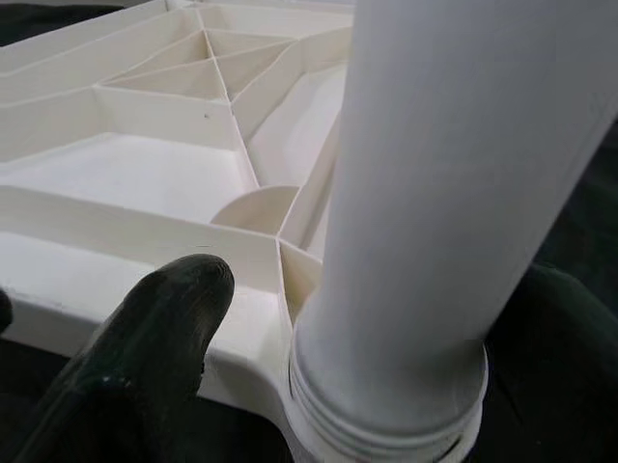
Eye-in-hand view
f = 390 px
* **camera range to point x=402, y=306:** 6 cm
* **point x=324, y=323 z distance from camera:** 7 cm
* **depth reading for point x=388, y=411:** 7 cm
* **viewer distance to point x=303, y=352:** 8 cm
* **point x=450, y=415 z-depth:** 7 cm
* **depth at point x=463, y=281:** 6 cm
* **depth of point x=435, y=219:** 5 cm
